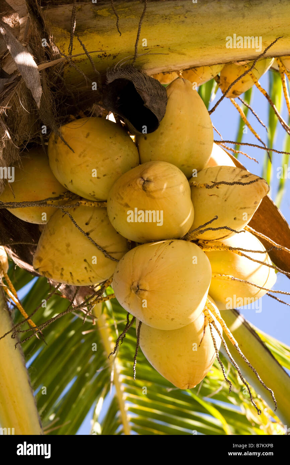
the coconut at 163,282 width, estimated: 17 cm
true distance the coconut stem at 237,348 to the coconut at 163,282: 22 cm
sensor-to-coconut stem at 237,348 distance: 132 cm
